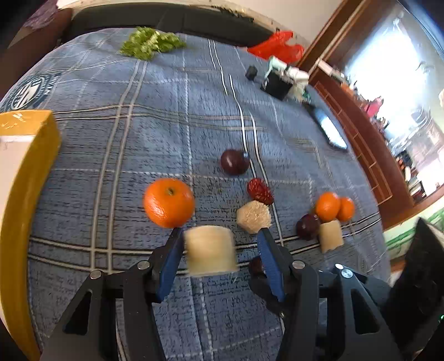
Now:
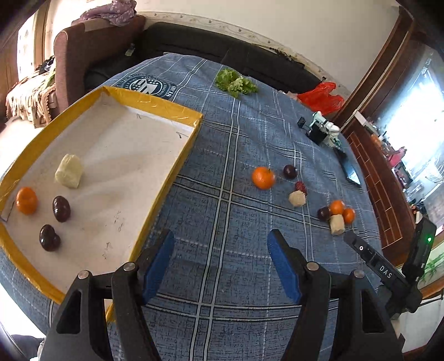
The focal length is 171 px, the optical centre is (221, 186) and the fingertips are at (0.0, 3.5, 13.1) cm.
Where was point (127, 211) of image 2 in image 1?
out of view
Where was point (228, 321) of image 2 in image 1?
out of view
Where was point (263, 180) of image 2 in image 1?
[162, 212]
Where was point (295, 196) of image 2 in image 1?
[249, 215]
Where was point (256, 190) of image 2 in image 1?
[159, 229]
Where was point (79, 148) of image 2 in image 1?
out of view
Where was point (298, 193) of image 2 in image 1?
[253, 208]
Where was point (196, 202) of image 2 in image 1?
[61, 285]
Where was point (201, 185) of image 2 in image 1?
[62, 250]
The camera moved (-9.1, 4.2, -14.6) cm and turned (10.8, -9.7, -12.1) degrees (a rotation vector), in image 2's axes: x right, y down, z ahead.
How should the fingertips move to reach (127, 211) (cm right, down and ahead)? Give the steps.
Match in image 1: out of view, so can't triangulate
Depth ~ 17.9 cm
Right of the camera ~ -11.1 cm
Down from the camera ~ 2.9 cm
From the fingertips = (right, down, depth) - fingertips = (-11.1, 2.9, 17.9) - (0.0, 3.5, 13.1) = (-11.1, -0.6, 4.8) cm
Between the fingers? no
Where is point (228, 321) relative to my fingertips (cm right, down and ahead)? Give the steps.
Match in image 1: out of view, so can't triangulate
Depth ~ 14.6 cm
Right of the camera ~ 0.8 cm
Down from the camera ~ 14.9 cm
From the fingertips = (right, down, depth) - fingertips = (0.8, 14.9, 14.6) - (0.0, 3.5, 13.1) = (0.8, 11.4, 1.5) cm
Between the fingers? no
